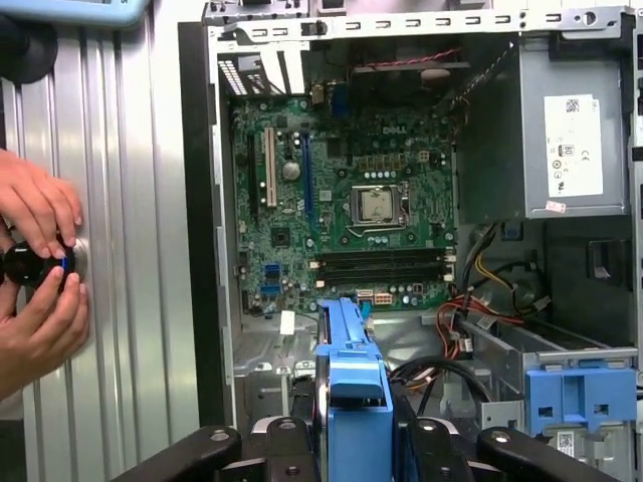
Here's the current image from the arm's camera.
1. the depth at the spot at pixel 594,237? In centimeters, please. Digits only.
37
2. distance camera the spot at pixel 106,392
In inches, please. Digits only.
18
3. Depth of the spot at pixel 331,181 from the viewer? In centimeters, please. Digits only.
44
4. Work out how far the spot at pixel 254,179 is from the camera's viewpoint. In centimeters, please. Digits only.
44
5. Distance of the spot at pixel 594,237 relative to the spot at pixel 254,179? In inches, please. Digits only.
14
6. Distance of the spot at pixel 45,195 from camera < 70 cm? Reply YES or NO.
YES
